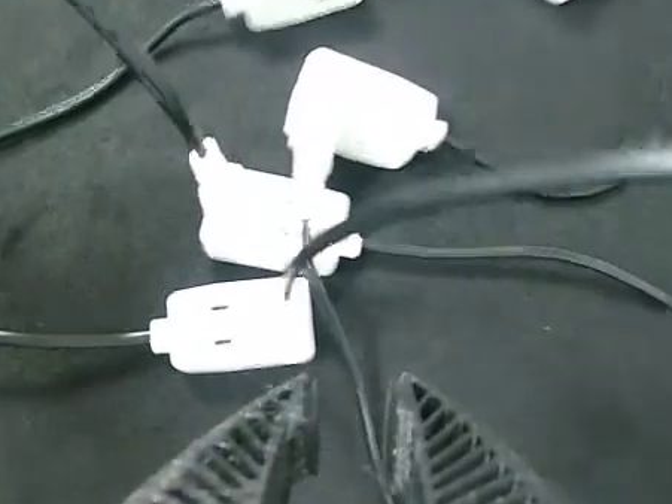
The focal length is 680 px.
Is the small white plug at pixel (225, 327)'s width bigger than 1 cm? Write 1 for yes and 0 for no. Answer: 1
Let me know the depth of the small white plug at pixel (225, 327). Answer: Somewhere near 22.9 cm.
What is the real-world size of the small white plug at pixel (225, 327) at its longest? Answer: Around 5.5 cm, longest side.
